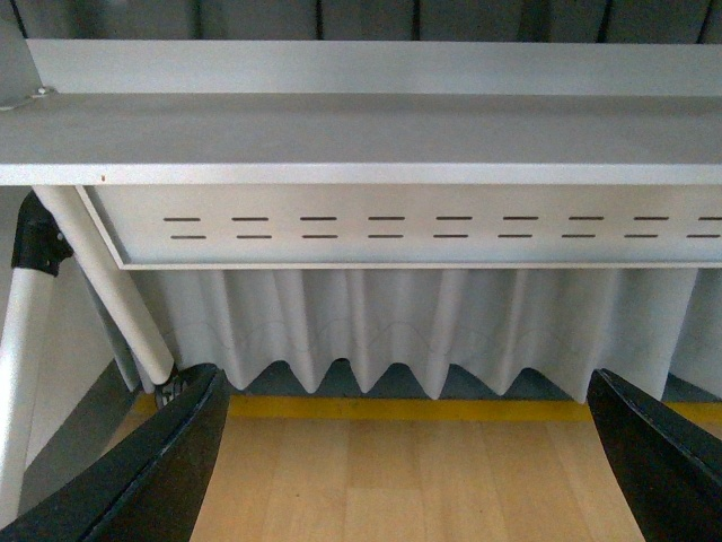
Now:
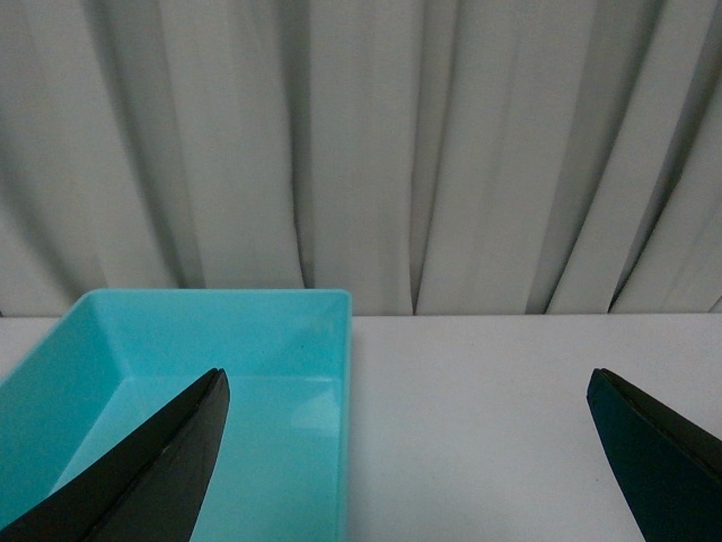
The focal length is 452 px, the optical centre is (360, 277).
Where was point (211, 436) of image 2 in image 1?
on the gripper
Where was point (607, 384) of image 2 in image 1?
on the gripper
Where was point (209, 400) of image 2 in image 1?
on the gripper
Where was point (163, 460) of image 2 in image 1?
on the gripper
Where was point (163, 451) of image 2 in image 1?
on the gripper
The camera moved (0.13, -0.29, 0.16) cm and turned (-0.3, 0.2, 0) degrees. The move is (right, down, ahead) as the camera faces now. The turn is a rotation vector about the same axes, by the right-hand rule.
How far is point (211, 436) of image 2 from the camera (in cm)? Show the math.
In image 1: it moves with the camera, so can't triangulate
Depth by eye ≈ 9.1 cm
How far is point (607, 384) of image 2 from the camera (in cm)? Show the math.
In image 1: it moves with the camera, so can't triangulate
Depth by eye ≈ 9.5 cm
